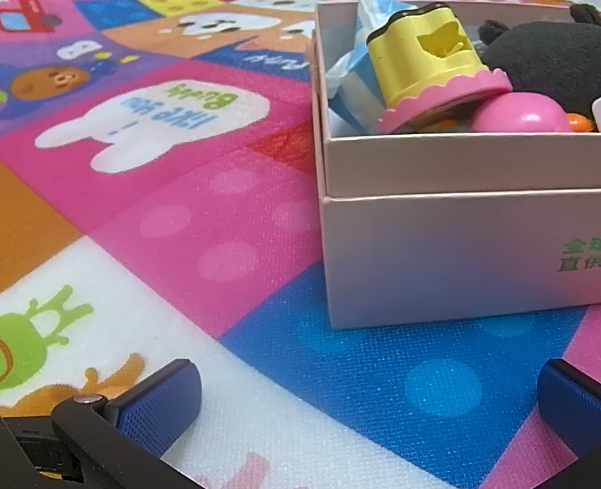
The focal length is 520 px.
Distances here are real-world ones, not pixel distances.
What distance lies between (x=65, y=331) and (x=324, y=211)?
107mm

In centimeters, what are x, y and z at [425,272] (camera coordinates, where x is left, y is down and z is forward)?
(-3.7, 0.8, 15.2)

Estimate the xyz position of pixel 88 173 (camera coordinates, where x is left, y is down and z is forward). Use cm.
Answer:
(12.0, -3.9, 27.6)

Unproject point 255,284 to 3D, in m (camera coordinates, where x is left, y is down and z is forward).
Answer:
(0.016, 0.014, 0.188)

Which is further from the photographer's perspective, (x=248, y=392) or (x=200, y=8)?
(x=200, y=8)

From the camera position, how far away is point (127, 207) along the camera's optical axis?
9.45 inches

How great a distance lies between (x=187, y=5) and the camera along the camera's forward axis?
64.8 cm

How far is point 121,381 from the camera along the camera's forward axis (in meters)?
0.155

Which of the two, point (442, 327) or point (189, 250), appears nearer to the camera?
point (442, 327)

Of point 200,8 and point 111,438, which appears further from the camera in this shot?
point 200,8

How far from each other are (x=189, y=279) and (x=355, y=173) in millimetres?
86

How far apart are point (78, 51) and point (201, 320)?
448mm

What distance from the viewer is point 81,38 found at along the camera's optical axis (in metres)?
0.525

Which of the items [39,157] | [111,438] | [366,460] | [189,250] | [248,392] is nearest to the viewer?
[111,438]

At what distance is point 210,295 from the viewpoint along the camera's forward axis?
7.28 inches

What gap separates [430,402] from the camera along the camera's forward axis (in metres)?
0.139

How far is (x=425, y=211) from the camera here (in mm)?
139

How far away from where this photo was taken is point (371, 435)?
13.2 centimetres

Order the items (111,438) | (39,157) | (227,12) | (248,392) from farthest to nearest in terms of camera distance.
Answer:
(227,12) > (39,157) > (248,392) > (111,438)

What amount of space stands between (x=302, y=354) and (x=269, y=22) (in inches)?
18.55

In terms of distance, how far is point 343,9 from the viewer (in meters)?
0.275

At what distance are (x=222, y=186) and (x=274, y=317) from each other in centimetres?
9.4

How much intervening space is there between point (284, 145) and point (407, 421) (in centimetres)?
17.8
